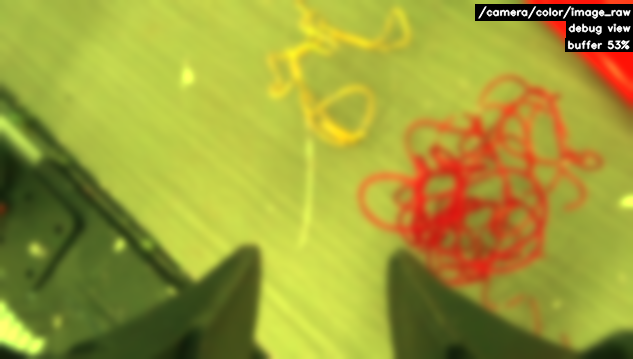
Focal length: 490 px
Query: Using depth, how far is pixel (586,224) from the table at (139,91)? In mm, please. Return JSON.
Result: {"answer_mm": 300}
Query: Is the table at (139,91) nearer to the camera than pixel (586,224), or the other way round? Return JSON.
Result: {"answer": "pixel (586,224)"}
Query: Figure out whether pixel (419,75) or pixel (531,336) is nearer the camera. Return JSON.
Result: {"answer": "pixel (531,336)"}
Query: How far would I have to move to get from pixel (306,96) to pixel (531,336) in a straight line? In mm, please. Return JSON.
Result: {"answer_mm": 247}
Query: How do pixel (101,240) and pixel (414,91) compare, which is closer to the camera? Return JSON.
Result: {"answer": "pixel (414,91)"}
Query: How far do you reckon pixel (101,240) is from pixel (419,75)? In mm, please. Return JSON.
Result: {"answer_mm": 244}
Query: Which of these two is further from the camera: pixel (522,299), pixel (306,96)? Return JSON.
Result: {"answer": "pixel (306,96)"}
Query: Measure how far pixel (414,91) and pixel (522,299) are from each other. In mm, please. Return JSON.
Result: {"answer_mm": 129}
